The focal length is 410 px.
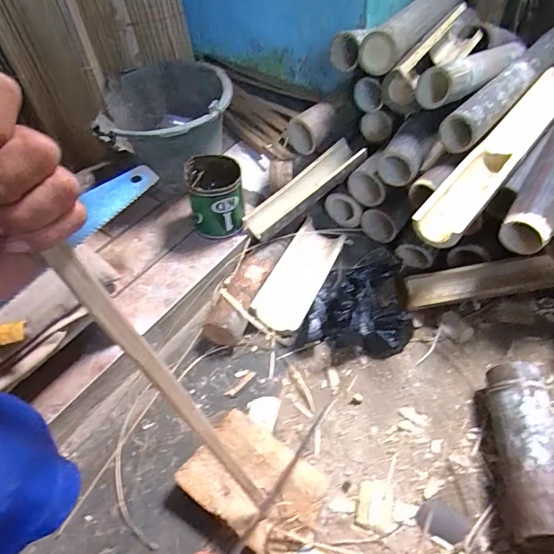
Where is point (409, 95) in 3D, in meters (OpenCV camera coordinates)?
(0.223, -0.307, 0.698)

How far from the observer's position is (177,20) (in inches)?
51.16

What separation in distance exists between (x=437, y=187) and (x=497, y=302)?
9.15 inches

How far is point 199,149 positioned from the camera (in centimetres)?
76.2

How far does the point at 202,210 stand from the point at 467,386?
1.669ft

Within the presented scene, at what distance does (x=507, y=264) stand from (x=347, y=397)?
327 mm

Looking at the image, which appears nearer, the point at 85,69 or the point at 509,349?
the point at 509,349

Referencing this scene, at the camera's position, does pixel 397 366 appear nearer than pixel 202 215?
Yes

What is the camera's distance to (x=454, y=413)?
585 mm

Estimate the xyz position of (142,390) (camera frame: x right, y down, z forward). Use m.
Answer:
(-0.205, 0.172, 0.630)

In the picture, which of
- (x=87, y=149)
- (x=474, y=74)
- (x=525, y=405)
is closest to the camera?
(x=525, y=405)

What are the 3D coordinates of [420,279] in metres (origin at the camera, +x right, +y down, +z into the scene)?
(0.241, 0.004, 0.692)

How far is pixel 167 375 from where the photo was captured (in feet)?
1.066

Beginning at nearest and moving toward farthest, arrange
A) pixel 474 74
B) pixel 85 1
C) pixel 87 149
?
pixel 474 74
pixel 85 1
pixel 87 149

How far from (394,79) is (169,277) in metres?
0.497

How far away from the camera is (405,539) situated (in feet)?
1.620

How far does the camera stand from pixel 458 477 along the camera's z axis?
1.745 feet

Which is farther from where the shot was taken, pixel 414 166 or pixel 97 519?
pixel 414 166

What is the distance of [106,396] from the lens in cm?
61.6

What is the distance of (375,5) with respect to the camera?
785 mm

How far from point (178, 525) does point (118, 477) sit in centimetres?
10.4

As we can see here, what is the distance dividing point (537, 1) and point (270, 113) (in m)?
0.884

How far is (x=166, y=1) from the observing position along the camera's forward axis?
1.197 meters
